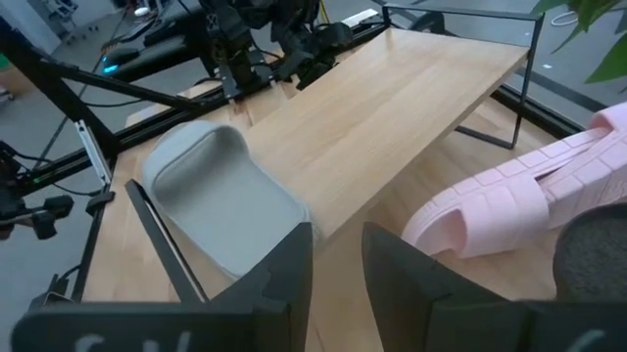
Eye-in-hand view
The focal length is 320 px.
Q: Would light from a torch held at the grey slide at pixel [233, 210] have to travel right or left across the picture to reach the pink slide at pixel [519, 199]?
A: right
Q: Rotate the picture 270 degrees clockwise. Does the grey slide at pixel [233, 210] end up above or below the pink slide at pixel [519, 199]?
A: below
